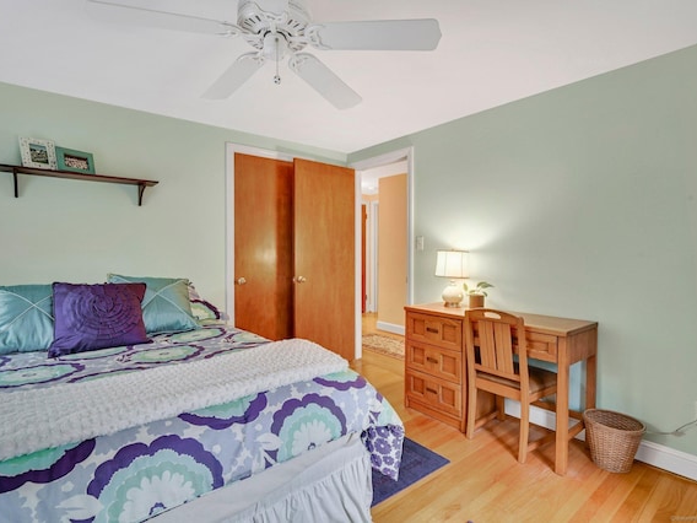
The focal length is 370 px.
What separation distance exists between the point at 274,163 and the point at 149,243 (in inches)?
54.3

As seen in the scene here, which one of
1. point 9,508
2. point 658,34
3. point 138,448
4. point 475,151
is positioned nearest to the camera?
point 9,508

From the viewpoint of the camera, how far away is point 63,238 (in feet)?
8.34

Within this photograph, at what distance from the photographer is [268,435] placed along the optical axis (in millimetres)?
1255

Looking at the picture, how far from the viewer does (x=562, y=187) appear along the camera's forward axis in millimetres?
2496

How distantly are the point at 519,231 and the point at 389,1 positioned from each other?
1.79 meters

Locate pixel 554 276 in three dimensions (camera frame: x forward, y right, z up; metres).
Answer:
(2.55, 1.40, -0.10)

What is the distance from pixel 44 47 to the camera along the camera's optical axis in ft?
6.49

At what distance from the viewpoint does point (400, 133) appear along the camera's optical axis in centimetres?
344

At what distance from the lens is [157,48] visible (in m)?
2.00

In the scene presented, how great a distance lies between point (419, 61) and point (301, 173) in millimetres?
1647

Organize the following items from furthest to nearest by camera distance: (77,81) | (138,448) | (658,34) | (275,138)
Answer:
(275,138) > (77,81) > (658,34) > (138,448)

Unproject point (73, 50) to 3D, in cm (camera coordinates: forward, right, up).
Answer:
(202, -153, 116)

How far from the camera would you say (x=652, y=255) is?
7.05ft

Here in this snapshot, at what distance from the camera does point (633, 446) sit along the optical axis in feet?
6.64

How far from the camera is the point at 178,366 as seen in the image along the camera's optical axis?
142 centimetres

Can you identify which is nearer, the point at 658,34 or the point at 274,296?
the point at 658,34

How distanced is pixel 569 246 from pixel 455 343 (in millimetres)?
988

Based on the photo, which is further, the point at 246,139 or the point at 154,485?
the point at 246,139

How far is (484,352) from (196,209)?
2.50 metres

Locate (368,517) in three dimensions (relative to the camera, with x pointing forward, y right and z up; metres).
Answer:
(1.49, 0.08, -1.03)

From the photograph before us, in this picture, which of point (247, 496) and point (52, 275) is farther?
point (52, 275)

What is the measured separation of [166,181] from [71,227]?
29.2 inches
